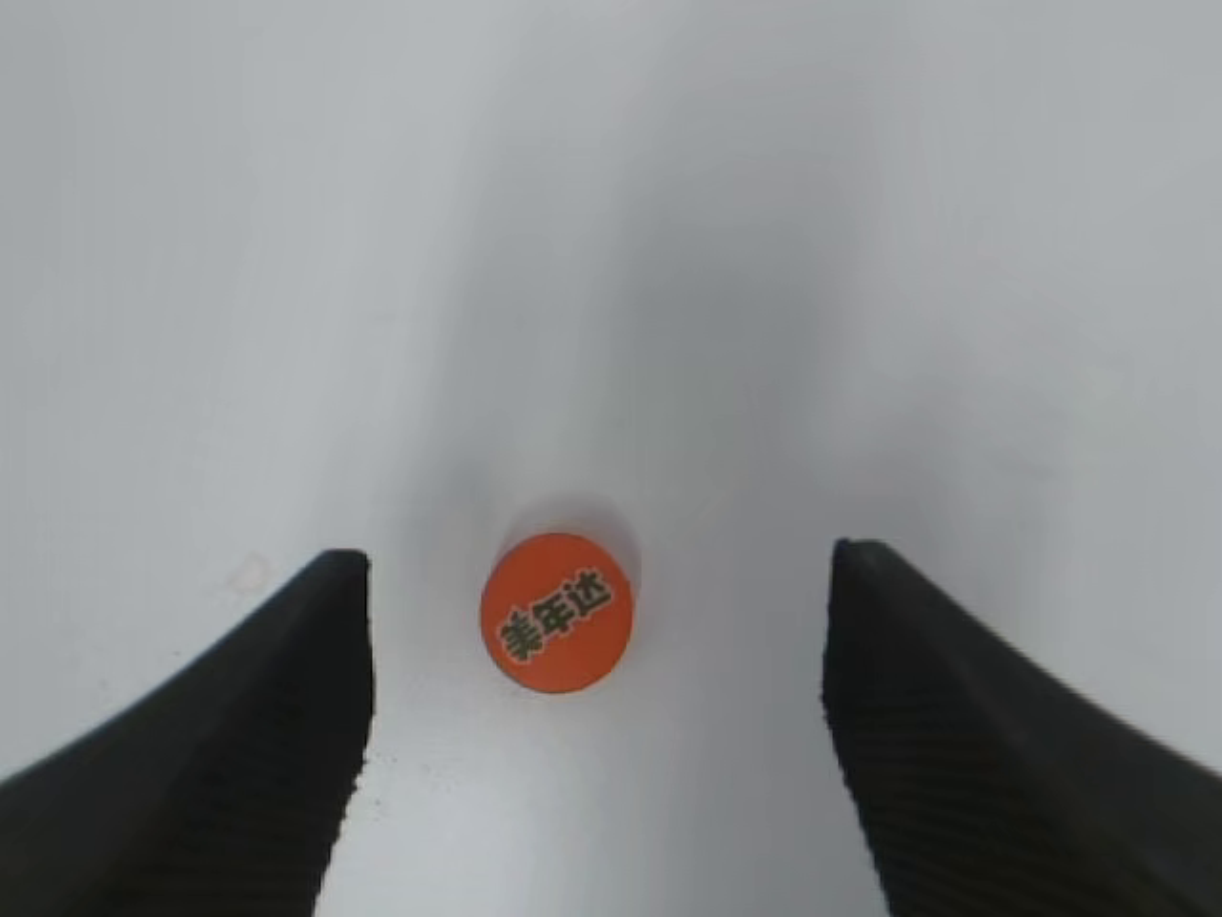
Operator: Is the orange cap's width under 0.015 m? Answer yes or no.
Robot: No.
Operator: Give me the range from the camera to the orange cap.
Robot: Roughly 0.172 m.
